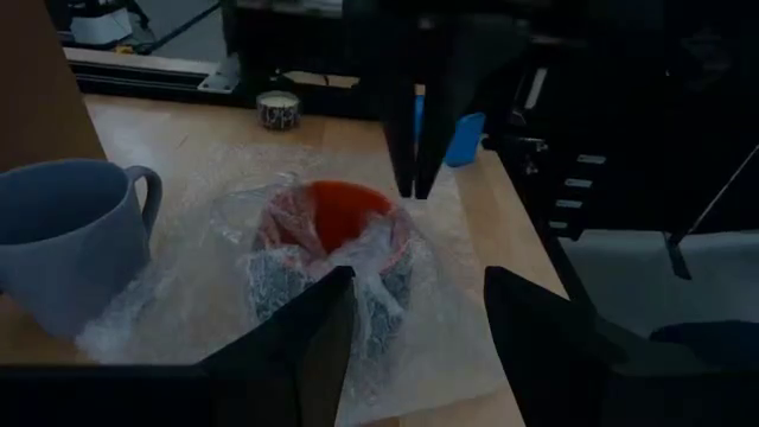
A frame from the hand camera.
Along the gripper's pointing direction, how far is the fingertip plane from the mug near (90, 236)? No need to be exact. Answer: 0.10 metres
Lateral shift needed to align the end effector with the mug near (90, 236)? No need to be exact. Answer: Left 0.18 metres
